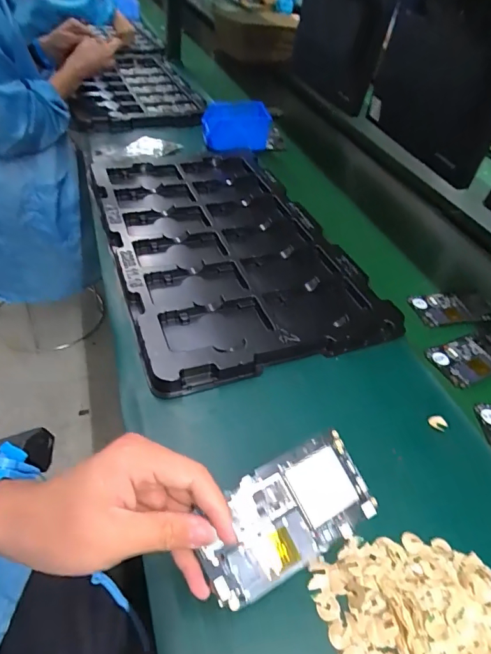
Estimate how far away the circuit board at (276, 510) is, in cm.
29.7
